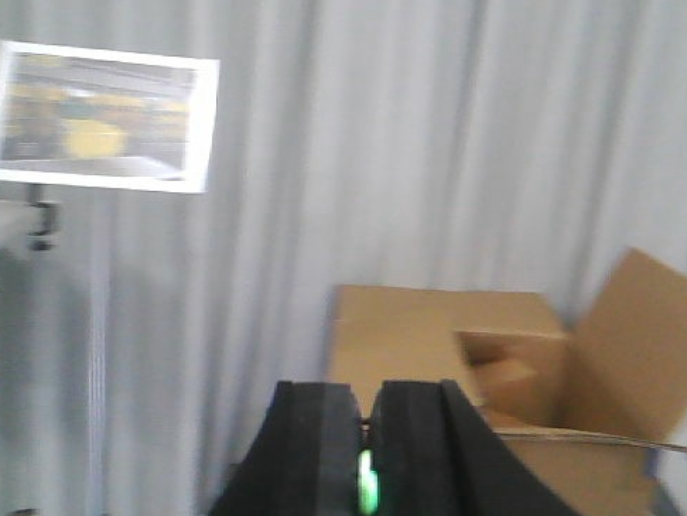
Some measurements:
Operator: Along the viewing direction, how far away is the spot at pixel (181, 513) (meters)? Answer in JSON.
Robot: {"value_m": 1.64}
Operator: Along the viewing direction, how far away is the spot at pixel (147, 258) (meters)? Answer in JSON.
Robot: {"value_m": 1.53}
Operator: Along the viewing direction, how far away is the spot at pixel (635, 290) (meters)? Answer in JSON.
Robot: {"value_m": 1.27}
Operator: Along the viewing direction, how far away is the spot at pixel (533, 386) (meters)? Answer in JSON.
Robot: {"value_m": 1.37}
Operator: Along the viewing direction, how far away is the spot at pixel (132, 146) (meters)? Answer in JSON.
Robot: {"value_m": 0.99}
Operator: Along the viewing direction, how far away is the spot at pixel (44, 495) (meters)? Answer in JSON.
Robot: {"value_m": 1.65}
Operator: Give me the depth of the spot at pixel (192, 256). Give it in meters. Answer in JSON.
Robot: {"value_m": 1.49}
